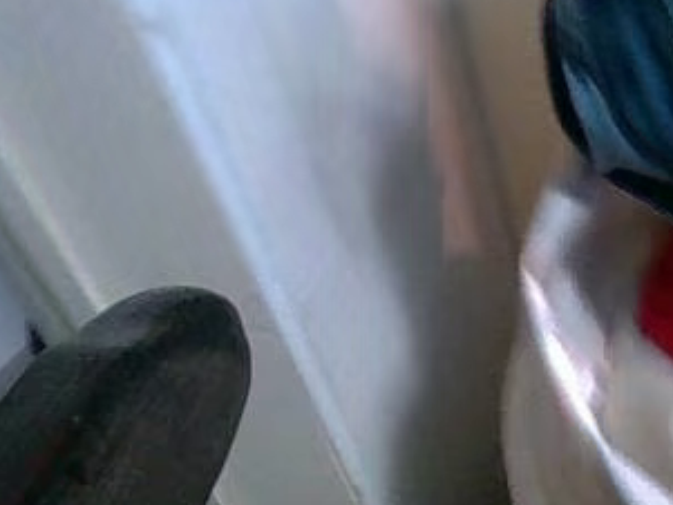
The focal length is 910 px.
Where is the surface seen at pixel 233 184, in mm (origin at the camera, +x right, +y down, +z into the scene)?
(-40, -27, 374)

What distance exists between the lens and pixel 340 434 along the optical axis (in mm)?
463

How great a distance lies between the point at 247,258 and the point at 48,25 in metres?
0.119

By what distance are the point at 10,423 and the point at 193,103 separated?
292mm

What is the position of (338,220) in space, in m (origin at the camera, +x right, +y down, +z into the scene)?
(0.002, -0.015, 0.435)

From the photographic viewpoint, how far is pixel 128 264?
43.8 cm

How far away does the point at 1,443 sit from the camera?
0.068m

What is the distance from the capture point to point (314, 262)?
1.386 feet

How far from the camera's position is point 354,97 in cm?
44.0

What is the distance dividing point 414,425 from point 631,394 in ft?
0.668

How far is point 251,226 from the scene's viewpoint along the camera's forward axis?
38.6 cm

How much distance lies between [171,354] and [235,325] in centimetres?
2.0

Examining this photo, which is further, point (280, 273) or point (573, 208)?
point (280, 273)

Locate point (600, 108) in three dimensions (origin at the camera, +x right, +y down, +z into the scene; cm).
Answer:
(7.9, -4.3, 26.2)

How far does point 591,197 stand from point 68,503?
0.953 ft

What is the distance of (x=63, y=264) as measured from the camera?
0.457 meters

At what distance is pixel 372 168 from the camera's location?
1.498 feet

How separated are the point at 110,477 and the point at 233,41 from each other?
1.026ft

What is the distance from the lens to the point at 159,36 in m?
0.335
